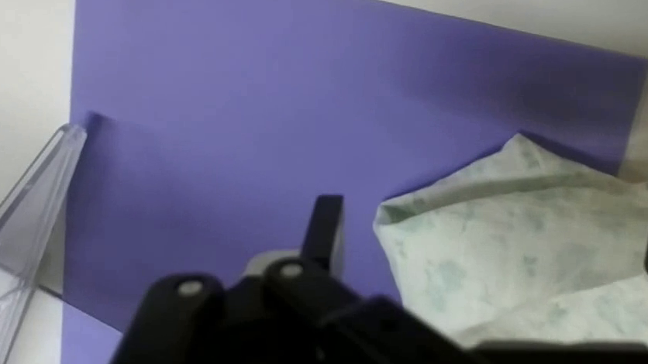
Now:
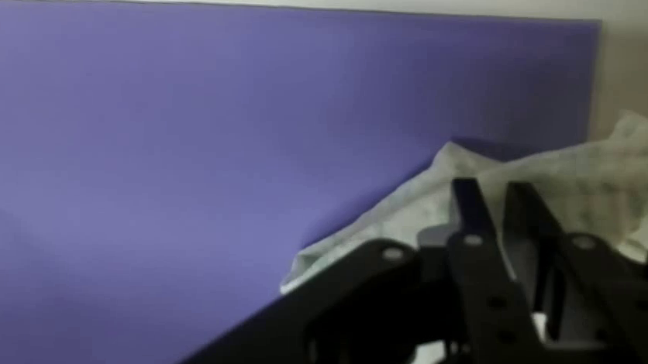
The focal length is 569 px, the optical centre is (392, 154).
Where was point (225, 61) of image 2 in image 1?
[354, 41]
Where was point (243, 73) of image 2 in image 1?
[365, 52]
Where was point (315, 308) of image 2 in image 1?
on the gripper
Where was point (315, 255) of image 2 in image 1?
[397, 209]
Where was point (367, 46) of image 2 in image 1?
[467, 48]
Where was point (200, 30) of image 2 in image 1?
[339, 14]
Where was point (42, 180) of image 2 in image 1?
[185, 110]
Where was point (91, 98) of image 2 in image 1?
[241, 52]
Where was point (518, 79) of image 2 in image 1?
[579, 93]
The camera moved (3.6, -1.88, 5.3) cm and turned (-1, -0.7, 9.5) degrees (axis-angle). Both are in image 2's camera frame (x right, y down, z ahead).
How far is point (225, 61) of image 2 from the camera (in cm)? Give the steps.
In image 1: (354, 41)
Lens distortion: small
Corrected for the turn = (354, 41) rotated by (1, 0.7, -9.5) degrees = (342, 38)
Disparity in x = 342 - 225 = 117 px
Pixels from centre = 342 - 392 = -50 px
Depth = (focal length × move right - pixels from centre × move ahead) / disparity = (569 × 3.6 - (-50) × 5.3) / 117 = (2048.4 - (-265)) / 117 = 2313.4 / 117 = 19.8 cm
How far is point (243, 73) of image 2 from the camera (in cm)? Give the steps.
In image 1: (365, 52)
Lens distortion: small
Corrected for the turn = (365, 52) rotated by (1, 0.7, -9.5) degrees = (355, 47)
Disparity in x = 355 - 243 = 112 px
Pixels from centre = 355 - 392 = -37 px
Depth = (focal length × move right - pixels from centre × move ahead) / disparity = (569 × 3.6 - (-37) × 5.3) / 112 = (2048.4 - (-196.1)) / 112 = 2244.5 / 112 = 20.0 cm
